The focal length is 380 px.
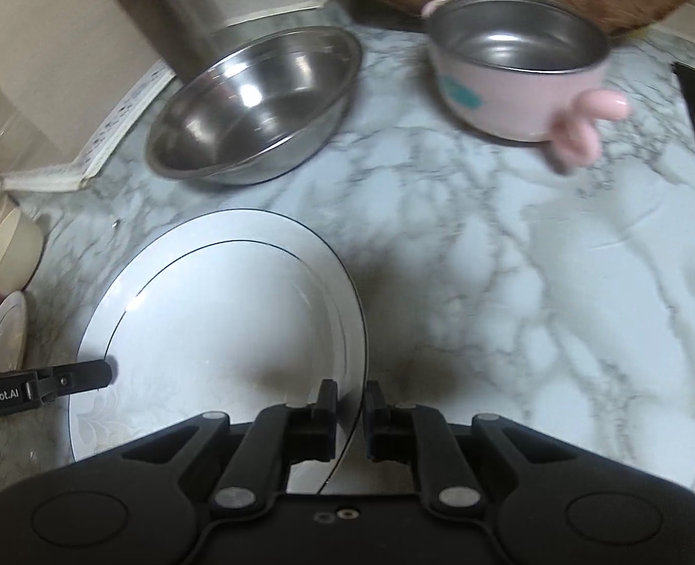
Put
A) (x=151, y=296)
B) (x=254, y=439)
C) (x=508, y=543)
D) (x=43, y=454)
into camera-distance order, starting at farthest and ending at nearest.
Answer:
(x=43, y=454) → (x=151, y=296) → (x=254, y=439) → (x=508, y=543)

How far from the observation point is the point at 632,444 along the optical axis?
13.2 cm

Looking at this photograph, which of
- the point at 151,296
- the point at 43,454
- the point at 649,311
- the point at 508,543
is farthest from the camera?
the point at 43,454

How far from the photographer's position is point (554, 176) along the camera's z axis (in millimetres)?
210

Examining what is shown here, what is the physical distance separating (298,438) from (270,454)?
0.073ft

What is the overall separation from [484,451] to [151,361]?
18.9 centimetres

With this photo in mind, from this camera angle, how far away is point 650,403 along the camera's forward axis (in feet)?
0.451

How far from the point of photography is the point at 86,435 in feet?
0.547

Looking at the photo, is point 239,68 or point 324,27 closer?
point 324,27

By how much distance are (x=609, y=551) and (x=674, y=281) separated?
19.7 centimetres

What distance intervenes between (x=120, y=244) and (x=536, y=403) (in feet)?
1.139

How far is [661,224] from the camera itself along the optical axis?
0.570ft

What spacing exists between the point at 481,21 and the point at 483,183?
13.3cm

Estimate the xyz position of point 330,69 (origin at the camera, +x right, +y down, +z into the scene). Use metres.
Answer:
(-0.014, -0.176, 0.282)

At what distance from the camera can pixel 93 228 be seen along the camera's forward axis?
341mm

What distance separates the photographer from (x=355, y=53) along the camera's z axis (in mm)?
241

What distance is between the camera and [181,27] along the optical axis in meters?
0.310

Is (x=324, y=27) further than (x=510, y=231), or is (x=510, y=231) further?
(x=324, y=27)

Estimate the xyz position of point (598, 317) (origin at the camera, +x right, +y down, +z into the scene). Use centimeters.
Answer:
(13.0, 1.7, 16.6)

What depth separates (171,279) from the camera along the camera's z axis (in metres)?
0.207

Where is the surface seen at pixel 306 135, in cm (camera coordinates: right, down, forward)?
(-2.6, -9.3, 23.1)

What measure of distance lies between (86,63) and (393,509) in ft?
1.311

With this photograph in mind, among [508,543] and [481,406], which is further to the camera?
[481,406]
